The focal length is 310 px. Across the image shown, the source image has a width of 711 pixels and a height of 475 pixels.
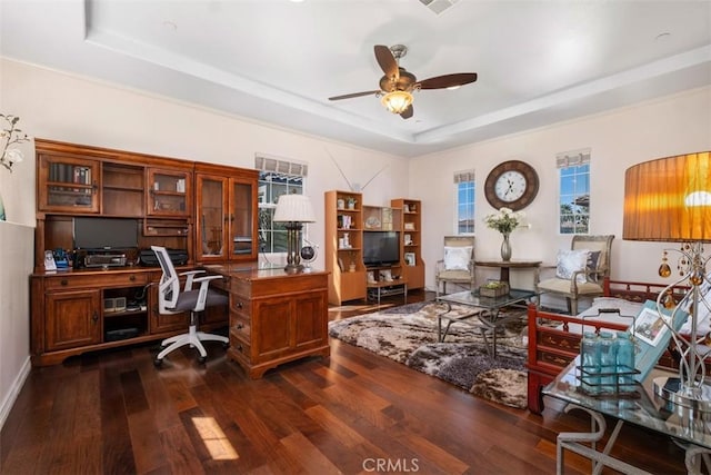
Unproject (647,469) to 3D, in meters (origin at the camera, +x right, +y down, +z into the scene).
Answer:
(1.42, 1.13, 1.53)

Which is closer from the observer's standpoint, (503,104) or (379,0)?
(379,0)

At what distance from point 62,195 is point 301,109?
274 cm

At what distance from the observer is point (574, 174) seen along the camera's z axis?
4.70m

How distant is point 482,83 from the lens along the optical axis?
383 cm

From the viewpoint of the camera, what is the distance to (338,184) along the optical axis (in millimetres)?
5699

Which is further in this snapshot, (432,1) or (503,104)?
(503,104)

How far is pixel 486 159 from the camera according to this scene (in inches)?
222

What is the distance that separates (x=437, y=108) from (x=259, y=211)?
3036mm

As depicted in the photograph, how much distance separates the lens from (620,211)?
423cm

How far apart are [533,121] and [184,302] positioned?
16.9 feet

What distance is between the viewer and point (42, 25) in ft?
8.35

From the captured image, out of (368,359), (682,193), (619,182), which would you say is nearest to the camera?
(682,193)

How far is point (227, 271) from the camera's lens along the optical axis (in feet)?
9.68

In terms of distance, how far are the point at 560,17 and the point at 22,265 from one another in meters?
4.83

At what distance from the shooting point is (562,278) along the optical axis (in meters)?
4.26

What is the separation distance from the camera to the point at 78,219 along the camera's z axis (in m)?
3.18

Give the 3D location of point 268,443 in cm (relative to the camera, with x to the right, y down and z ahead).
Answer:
(-49, 115, 176)

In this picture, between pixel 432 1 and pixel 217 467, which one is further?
pixel 432 1

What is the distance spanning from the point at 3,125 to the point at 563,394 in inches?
190

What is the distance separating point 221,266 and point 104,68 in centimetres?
232

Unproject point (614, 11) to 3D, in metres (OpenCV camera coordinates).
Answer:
(2.12, -1.84, 2.57)

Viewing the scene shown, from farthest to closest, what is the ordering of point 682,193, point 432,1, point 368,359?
point 368,359 → point 432,1 → point 682,193
